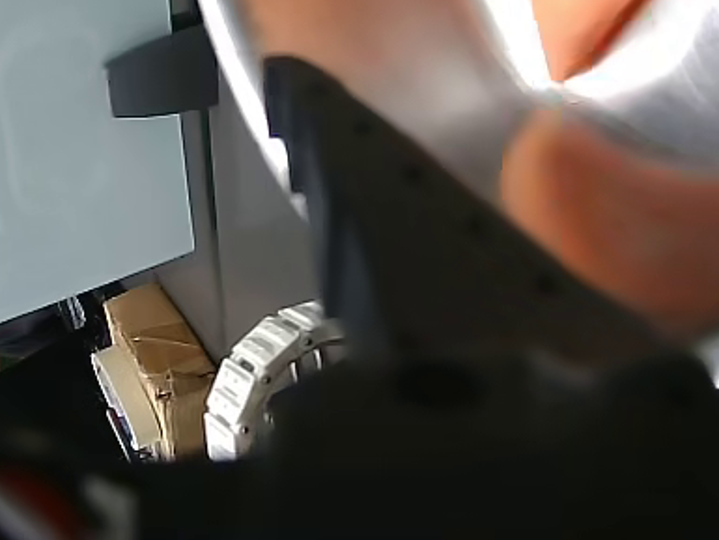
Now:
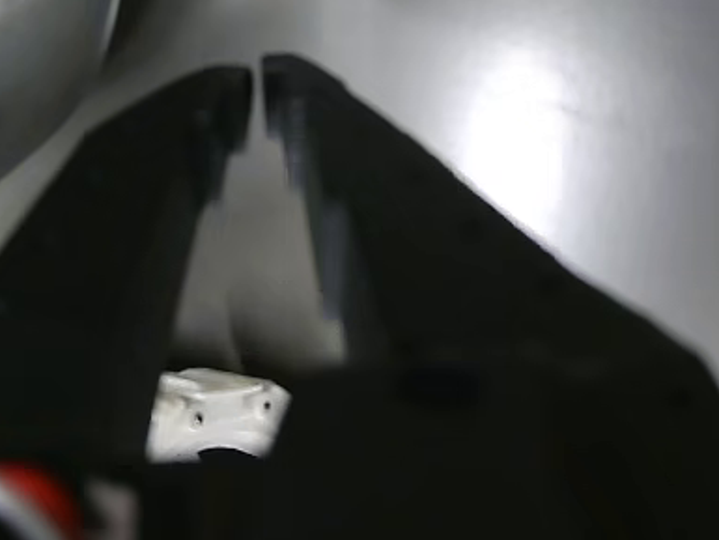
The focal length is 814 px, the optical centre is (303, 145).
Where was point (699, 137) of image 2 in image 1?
out of view
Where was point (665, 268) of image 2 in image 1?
out of view
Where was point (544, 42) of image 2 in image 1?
out of view
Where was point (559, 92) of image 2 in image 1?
out of view
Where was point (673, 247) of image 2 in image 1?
out of view
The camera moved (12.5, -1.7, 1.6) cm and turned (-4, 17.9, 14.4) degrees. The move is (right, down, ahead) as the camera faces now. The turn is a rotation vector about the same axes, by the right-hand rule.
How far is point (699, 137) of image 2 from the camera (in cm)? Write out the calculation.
In image 1: out of view, so can't triangulate
Depth by eye ~ 12.5 cm
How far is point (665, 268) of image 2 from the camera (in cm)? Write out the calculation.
In image 1: out of view, so can't triangulate
Depth by eye ~ 14.1 cm
